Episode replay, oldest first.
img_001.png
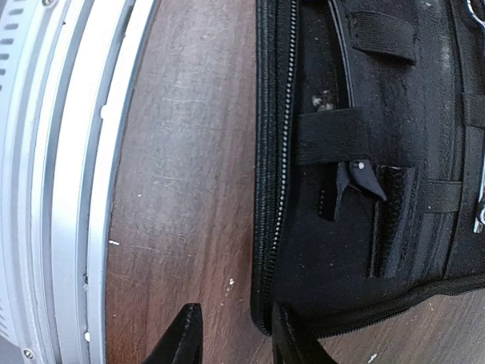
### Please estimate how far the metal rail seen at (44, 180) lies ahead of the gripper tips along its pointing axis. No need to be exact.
6 centimetres.

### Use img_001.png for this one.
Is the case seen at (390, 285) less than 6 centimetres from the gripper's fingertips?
No.

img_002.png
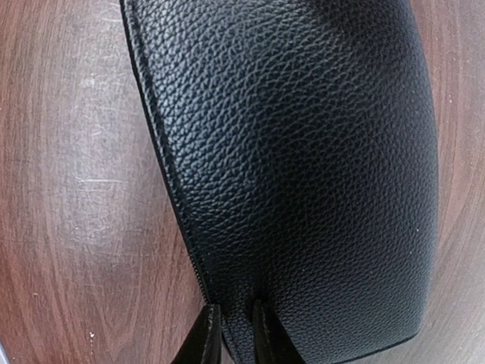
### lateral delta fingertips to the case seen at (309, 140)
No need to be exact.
Right 2 centimetres.

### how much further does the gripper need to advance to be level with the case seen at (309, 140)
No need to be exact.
2 centimetres.

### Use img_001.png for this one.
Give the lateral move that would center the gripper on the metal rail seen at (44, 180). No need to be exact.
Left 12 centimetres.

